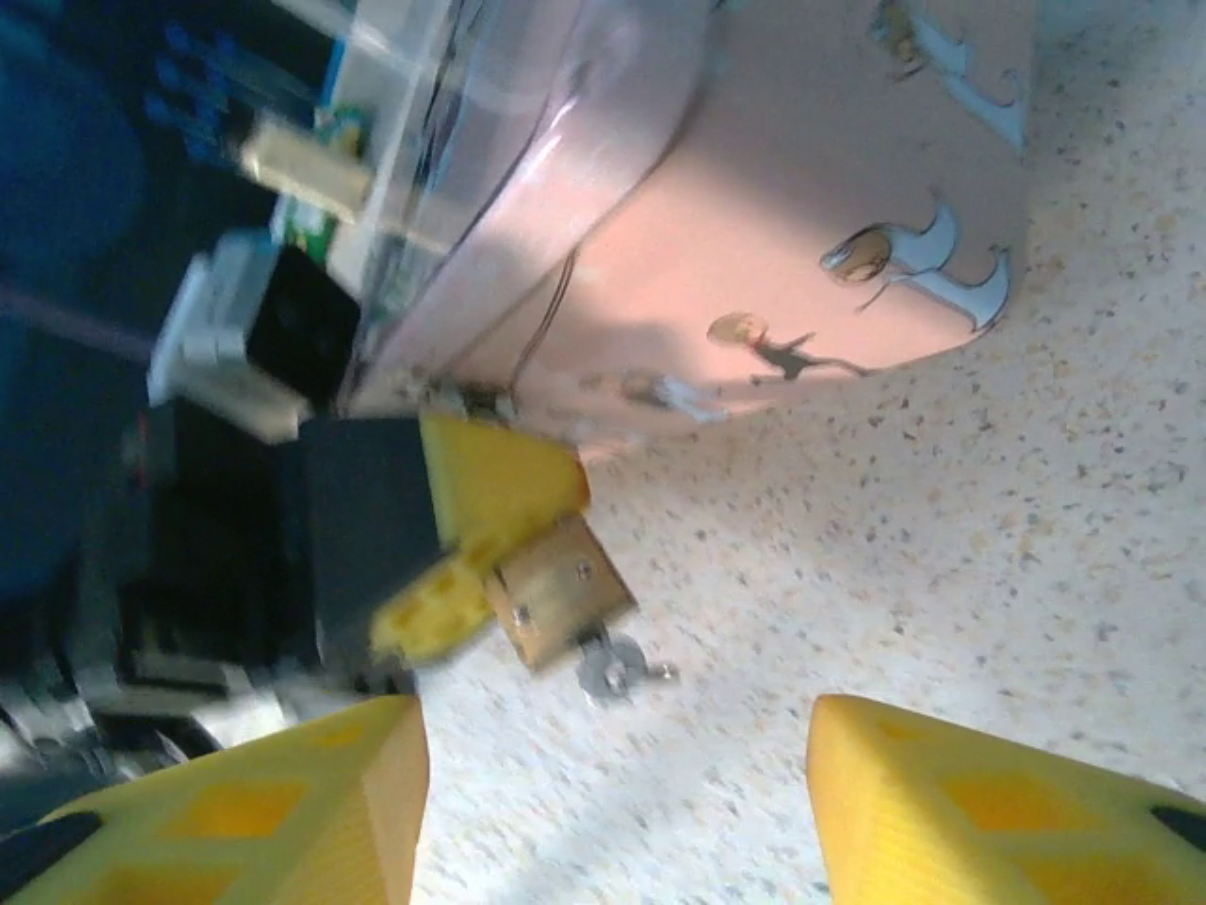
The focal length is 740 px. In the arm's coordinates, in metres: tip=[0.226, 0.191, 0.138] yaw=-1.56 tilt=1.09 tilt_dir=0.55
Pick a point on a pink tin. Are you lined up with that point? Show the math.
Pink tin: at (830, 227)
Spot straight below the gripper: (993, 749)
Error right in the picture ~ 0.028 m (measured in the arm's xy plane; from this camera angle, the point appears left of the landing spot)
Error up in the picture ~ 0.077 m
Picture right, in the arm's axes = (cos(yaw), sin(yaw)) = (cos(-1.56), sin(-1.56)) = (0.011, -1.000)
Picture up, in the arm's axes = (-sin(yaw), cos(yaw)) = (1.000, 0.011)
Move = error right * picture right + error up * picture up = 0.028 * (0.011, -1.000) + 0.077 * (1.000, 0.011) = (0.077, -0.027) m
New position = tip + move = (0.226, 0.191) + (0.077, -0.027) = (0.303, 0.164) m
Distance to move = sqrt(0.077**2 + (-0.027)**2) = 0.082 m
Lined up (within 0.02 m)? 0.082 >= 0.02, so no
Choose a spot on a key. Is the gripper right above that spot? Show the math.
Key: at (620, 664)
Spot straight below the gripper: (993, 749)
Error right in the picture ~ -0.050 m
Error up in the picture ~ 0.019 m
Picture right, in the arm's axes = (cos(yaw), sin(yaw)) = (cos(-1.56), sin(-1.56)) = (0.011, -1.000)
Picture up, in the arm's axes = (-sin(yaw), cos(yaw)) = (1.000, 0.011)
Move = error right * picture right + error up * picture up = -0.050 * (0.011, -1.000) + 0.019 * (1.000, 0.011) = (0.018, 0.050) m
New position = tip + move = (0.226, 0.191) + (0.018, 0.050) = (0.244, 0.241) m
Distance to move = sqrt(0.018**2 + 0.050**2) = 0.053 m
Lined up (within 0.02 m)? 0.053 >= 0.02, so no
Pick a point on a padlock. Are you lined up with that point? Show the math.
Padlock: at (560, 594)
Spot straight below the gripper: (993, 749)
Error right in the picture ~ -0.058 m
Error up in the picture ~ 0.035 m
Picture right, in the arm's axes = (cos(yaw), sin(yaw)) = (cos(-1.56), sin(-1.56)) = (0.011, -1.000)
Picture up, in the arm's axes = (-sin(yaw), cos(yaw)) = (1.000, 0.011)
Move = error right * picture right + error up * picture up = -0.058 * (0.011, -1.000) + 0.035 * (1.000, 0.011) = (0.034, 0.058) m
New position = tip + move = (0.226, 0.191) + (0.034, 0.058) = (0.260, 0.249) m
Distance to move = sqrt(0.034**2 + 0.058**2) = 0.067 m
Lined up (within 0.02 m)? 0.067 >= 0.02, so no
